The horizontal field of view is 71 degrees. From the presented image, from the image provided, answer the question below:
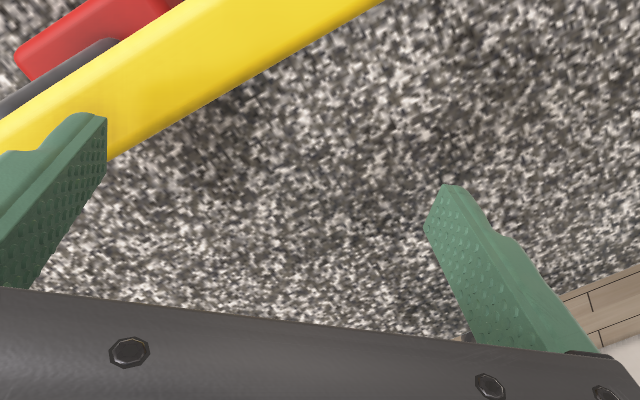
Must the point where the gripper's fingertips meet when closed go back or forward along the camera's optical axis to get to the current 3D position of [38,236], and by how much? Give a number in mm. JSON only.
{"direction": "back", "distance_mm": 52}

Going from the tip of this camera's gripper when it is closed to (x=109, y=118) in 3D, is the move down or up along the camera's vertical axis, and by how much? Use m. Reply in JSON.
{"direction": "up", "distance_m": 0.020}

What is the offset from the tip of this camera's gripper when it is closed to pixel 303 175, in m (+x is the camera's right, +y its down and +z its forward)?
(-0.001, -0.013, 0.223)

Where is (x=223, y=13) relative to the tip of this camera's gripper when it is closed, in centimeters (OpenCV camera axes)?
(-1.6, -4.9, -1.6)

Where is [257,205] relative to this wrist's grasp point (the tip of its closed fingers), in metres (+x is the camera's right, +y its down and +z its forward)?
(-0.041, 0.012, 0.235)

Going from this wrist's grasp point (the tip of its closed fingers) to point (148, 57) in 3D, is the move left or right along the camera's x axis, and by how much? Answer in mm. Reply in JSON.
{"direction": "left", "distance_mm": 41}

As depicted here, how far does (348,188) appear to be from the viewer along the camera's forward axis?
0.385 metres

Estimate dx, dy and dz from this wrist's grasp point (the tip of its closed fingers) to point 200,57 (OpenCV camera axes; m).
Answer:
(-0.025, -0.038, -0.010)

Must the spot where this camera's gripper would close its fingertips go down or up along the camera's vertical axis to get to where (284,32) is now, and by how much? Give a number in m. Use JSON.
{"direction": "up", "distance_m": 0.045}

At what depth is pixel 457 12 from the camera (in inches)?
12.42

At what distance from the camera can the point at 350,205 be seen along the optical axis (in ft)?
1.292

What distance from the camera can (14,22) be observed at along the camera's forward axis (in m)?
0.300

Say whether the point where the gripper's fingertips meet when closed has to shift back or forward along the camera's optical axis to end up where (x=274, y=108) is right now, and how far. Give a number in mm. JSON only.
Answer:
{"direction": "forward", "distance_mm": 191}

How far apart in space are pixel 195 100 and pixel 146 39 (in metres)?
0.023

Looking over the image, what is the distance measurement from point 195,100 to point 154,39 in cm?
2.2

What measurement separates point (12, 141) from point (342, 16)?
0.385ft

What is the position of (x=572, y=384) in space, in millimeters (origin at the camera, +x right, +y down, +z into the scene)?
(40, 29, 71)

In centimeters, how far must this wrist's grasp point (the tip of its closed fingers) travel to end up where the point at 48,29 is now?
20.3

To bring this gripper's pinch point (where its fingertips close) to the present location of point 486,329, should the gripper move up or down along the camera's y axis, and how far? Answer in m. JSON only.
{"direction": "down", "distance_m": 0.042}

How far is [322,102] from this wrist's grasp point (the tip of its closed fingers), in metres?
0.203
